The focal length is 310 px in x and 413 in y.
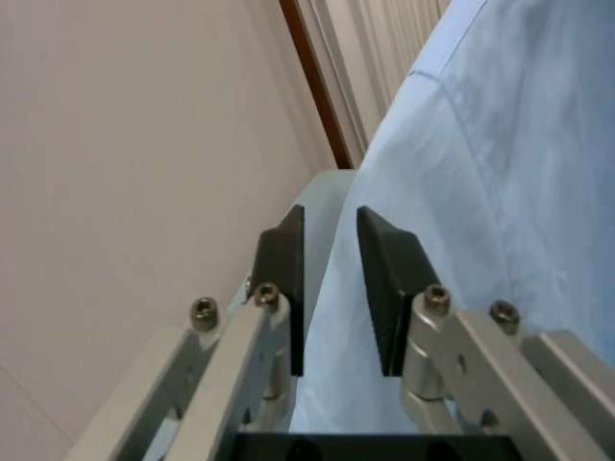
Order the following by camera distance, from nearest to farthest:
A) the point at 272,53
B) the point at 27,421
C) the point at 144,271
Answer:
the point at 27,421 → the point at 144,271 → the point at 272,53

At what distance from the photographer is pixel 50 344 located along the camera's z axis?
1.328 ft

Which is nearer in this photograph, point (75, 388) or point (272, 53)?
point (75, 388)

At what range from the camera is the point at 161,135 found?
568 millimetres

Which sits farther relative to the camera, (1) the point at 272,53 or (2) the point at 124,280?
(1) the point at 272,53

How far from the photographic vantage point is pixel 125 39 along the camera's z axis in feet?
1.732

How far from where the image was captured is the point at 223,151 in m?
0.686

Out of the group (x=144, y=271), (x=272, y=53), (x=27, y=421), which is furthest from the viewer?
(x=272, y=53)

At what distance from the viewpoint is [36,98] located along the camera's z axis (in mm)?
417

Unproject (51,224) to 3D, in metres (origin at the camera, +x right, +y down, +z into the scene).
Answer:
(-0.345, -0.008, 0.418)

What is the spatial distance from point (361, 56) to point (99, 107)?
2.984 feet

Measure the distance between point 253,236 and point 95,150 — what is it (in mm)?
345

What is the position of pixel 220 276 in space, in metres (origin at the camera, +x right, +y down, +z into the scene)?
(-0.175, 0.068, 0.644)

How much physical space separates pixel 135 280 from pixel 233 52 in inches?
18.30

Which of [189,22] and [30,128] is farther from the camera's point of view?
[189,22]

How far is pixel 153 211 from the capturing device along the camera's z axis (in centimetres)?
53.9

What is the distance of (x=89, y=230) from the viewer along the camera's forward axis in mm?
456

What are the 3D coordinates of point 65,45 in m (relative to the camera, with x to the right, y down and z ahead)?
(-0.352, -0.207, 0.453)

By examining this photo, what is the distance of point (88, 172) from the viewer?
46.2cm

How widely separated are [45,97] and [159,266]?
0.242 metres

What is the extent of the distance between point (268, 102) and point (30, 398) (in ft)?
2.172

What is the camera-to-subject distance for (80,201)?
44.9 centimetres

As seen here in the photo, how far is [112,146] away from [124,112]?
0.052m
